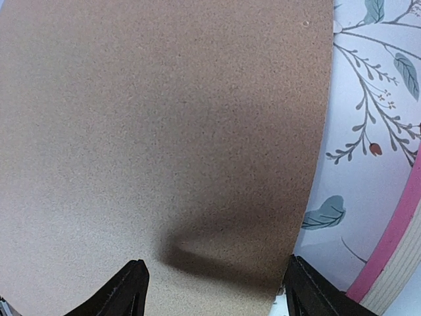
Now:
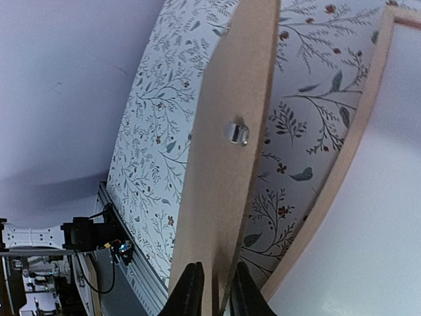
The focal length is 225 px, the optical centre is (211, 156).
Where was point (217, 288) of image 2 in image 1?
on the gripper
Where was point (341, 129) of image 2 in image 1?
[405, 103]
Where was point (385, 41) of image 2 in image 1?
out of view
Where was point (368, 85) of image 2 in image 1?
out of view
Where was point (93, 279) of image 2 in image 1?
out of view
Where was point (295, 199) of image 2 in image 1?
hidden
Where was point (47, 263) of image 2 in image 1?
out of view
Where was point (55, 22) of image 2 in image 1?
out of view
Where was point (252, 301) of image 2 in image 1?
on the gripper
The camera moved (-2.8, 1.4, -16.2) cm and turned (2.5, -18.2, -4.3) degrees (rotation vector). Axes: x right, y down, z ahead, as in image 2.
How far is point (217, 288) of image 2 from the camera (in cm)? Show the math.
Same point in image 1: it moves with the camera, so can't triangulate
Depth ~ 8.1 cm
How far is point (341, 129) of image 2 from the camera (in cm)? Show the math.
Same point in image 1: (405, 103)
Lens distortion: too large to triangulate
Depth ~ 20.4 cm
